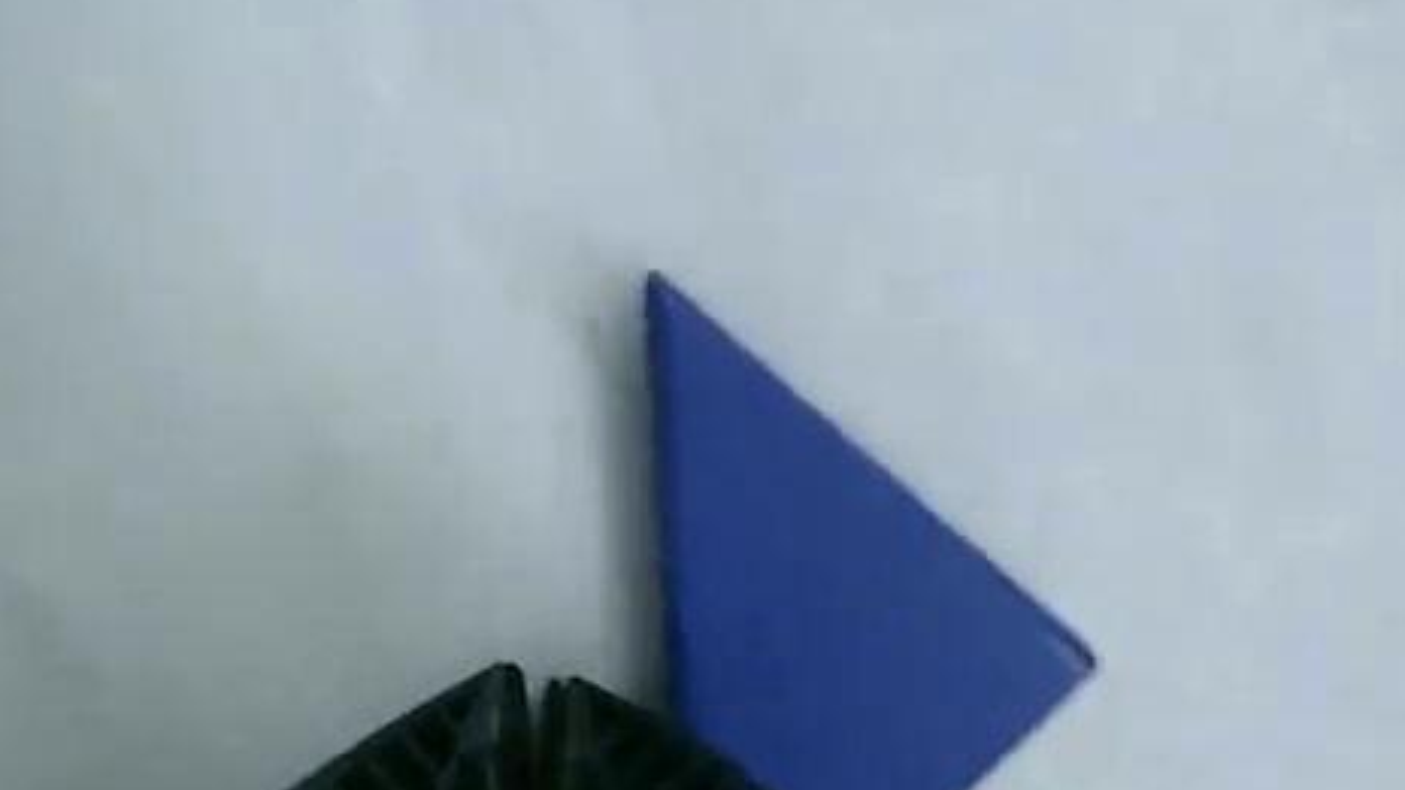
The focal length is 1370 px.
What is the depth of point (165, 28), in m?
0.120
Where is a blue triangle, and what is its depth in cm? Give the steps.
Location: (858, 658)
Opposite edges: (673, 701), (878, 466)
Apparent span = √((878 − 673)² + (701 − 466)²) = 312 px
Real span ≈ 2.9 cm
Depth = focal length × real span ÷ apparent span = 1370 × 2.9 ÷ 312 = 12.7 cm
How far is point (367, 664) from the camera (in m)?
0.134
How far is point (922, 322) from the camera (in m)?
0.124
